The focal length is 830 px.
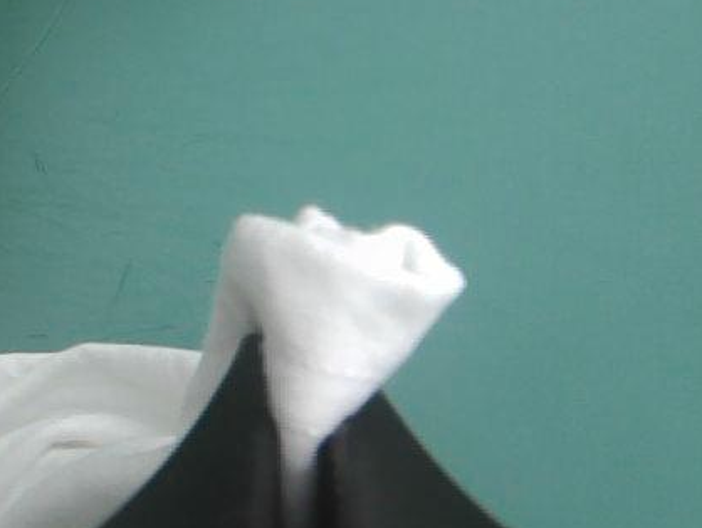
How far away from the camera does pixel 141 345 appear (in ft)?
1.00

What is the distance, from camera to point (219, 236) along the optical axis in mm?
324

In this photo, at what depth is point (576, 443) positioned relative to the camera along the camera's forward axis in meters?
0.34

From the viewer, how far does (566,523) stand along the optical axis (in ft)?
1.09

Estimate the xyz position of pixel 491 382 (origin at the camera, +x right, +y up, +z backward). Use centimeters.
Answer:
(5.4, -4.6, -33.8)

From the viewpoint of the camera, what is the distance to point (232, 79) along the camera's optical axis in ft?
1.12

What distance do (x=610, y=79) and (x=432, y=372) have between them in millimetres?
164

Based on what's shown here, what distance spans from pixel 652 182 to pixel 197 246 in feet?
0.67

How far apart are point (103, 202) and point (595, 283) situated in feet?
0.67

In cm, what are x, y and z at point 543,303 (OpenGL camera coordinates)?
(7.8, -1.6, -35.2)

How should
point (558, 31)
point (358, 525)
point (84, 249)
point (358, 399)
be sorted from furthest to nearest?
point (558, 31), point (84, 249), point (358, 399), point (358, 525)

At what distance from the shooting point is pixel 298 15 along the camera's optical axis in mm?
356

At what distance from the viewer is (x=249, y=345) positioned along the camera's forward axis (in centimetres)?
11.5

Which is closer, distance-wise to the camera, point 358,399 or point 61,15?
point 358,399

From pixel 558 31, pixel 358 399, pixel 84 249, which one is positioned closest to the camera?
pixel 358 399

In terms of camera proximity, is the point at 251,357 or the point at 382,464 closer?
the point at 382,464

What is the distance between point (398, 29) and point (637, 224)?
5.27 inches

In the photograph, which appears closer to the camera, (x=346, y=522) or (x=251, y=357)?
(x=346, y=522)

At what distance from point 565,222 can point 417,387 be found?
0.322 feet

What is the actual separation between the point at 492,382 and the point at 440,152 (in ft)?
0.32

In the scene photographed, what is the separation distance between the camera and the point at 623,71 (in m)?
0.39

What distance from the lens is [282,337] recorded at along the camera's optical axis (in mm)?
114

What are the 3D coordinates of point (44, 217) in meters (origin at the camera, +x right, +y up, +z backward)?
(-0.116, 0.017, -0.309)
